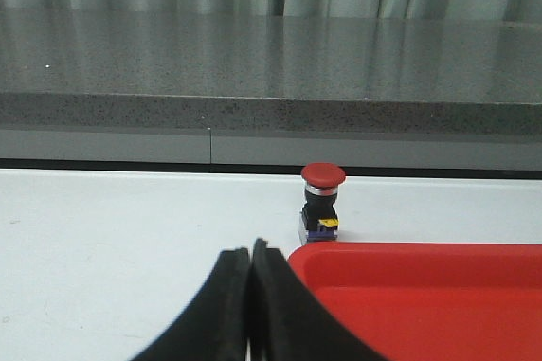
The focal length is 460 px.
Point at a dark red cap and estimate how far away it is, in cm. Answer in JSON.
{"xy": [320, 174], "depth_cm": 40.2}
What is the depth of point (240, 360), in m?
0.082
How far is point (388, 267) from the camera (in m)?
0.379
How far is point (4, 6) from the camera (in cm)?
109.2
